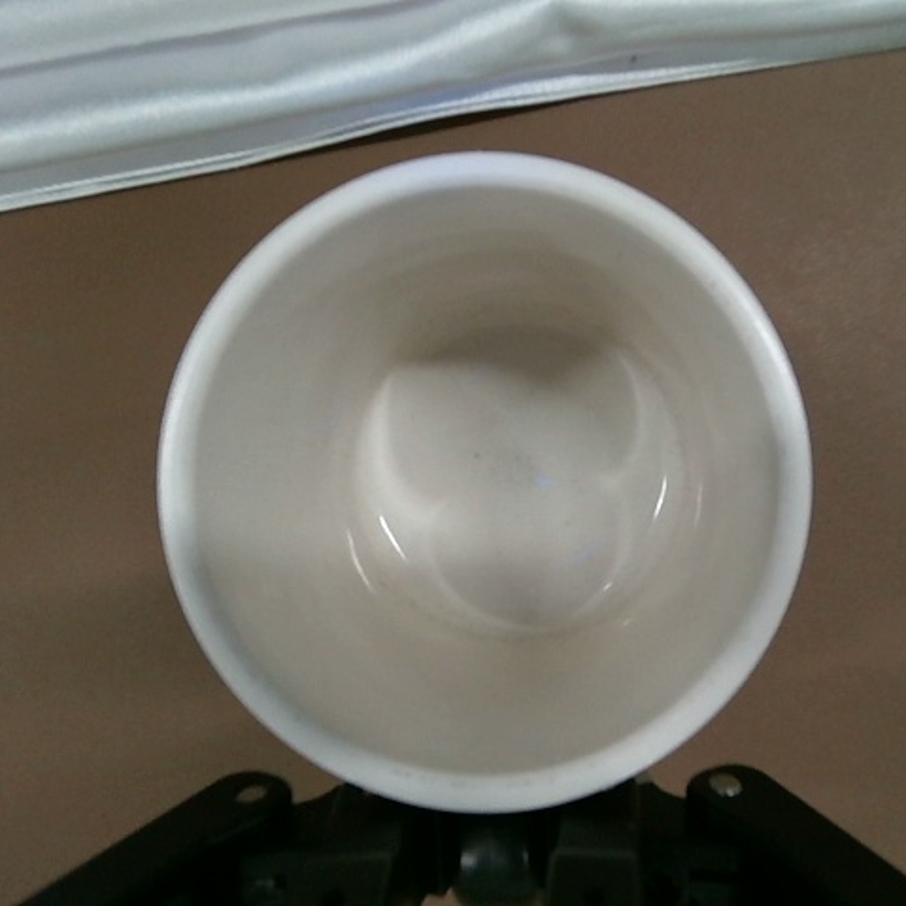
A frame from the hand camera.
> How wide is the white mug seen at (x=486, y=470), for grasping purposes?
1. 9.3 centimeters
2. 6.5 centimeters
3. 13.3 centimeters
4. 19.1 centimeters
1. 9.3 centimeters
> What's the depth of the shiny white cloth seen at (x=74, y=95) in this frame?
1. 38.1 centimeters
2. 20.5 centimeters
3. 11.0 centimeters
2. 20.5 centimeters
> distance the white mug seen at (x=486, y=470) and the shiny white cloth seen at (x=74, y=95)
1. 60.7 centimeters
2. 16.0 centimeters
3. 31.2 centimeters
2. 16.0 centimeters
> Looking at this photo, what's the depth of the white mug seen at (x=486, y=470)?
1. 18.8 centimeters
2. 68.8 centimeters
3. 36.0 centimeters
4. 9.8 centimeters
1. 18.8 centimeters
